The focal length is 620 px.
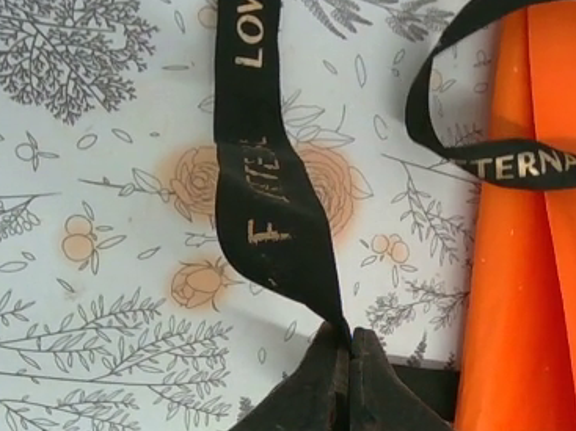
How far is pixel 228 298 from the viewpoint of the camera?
244 millimetres

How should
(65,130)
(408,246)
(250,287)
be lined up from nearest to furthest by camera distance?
(65,130) → (250,287) → (408,246)

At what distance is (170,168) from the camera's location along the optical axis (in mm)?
236

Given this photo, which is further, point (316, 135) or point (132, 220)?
point (316, 135)

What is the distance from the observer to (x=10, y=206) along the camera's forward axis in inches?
8.64

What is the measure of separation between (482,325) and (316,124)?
0.365 ft

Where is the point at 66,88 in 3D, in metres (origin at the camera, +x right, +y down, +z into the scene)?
(-0.076, -0.044, 0.225)

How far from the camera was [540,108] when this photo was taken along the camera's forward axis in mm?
261

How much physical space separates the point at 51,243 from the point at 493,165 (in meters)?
0.172

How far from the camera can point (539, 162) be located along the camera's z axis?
0.245 meters

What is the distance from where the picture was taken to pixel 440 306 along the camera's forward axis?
27.5 centimetres

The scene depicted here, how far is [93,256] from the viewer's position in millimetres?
228

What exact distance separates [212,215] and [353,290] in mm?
68

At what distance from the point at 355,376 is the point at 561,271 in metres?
0.185

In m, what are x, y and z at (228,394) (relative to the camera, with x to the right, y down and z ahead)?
(-0.024, 0.072, 0.244)

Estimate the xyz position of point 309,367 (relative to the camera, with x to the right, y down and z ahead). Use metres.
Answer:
(0.004, 0.028, 0.111)

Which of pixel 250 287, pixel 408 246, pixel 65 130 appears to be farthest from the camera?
pixel 408 246

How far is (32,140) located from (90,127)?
0.064ft

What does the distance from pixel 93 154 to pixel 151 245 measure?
0.038 meters

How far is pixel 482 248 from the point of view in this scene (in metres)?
0.262

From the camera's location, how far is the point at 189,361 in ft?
0.785

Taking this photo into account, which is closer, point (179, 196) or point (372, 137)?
point (179, 196)
